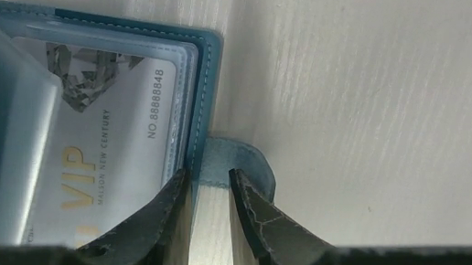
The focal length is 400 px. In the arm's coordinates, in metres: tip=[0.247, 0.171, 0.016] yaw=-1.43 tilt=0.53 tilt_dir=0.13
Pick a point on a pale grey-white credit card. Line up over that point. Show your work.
Pale grey-white credit card: at (100, 180)
Going straight down, the gripper lands at: (208, 170)
Gap right in the image ≈ -0.039 m
Gap up in the image ≈ 0.001 m
Image right, in the arm's axes = (cos(yaw), sin(yaw)) = (cos(-1.43), sin(-1.43)) = (0.140, -0.990)
Image up, in the arm's axes = (-sin(yaw), cos(yaw)) = (0.990, 0.140)
Move = gap right * image right + gap up * image up = -0.039 * (0.140, -0.990) + 0.001 * (0.990, 0.140) = (-0.004, 0.039) m
Target = tip + move = (0.247, 0.171) + (-0.004, 0.039) = (0.243, 0.210) m
Length of the move = sqrt((-0.004)^2 + 0.039^2) = 0.039 m
Already lined up (within 0.02 m)? 0.039 >= 0.02, so no
